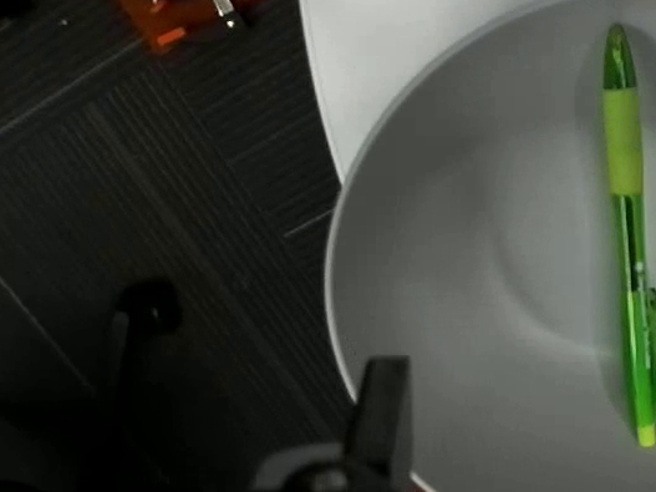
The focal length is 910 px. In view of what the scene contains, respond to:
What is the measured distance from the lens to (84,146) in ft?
3.68

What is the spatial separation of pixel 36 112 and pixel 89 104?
0.211 feet

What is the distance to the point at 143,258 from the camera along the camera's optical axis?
1154 millimetres

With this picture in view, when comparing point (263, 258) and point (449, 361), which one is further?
point (263, 258)

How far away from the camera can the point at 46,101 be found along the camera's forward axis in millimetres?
1114

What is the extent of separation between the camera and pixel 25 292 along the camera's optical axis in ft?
3.96

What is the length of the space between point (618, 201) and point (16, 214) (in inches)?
39.88

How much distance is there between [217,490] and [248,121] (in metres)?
0.51

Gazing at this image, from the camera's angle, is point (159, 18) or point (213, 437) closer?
point (159, 18)

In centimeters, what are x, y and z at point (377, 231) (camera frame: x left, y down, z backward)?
(-1.4, -0.4, -25.7)

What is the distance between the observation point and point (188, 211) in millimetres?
1120

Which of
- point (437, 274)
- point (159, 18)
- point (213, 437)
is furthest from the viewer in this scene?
point (213, 437)

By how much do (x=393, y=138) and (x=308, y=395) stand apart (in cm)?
96.0

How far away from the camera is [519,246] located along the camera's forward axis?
0.30 meters

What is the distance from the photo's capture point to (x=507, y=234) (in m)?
0.30

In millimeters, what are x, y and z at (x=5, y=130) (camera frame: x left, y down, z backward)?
(363, -131, -1139)

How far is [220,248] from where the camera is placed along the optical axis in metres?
1.13

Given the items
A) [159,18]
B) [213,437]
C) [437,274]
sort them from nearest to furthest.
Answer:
[437,274]
[159,18]
[213,437]

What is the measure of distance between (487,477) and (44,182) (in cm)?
96.3

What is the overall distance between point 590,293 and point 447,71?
0.375 feet

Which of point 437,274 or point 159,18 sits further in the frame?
point 159,18

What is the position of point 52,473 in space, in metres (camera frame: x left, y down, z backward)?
(0.363, 0.309, -1.297)

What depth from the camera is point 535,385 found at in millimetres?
301
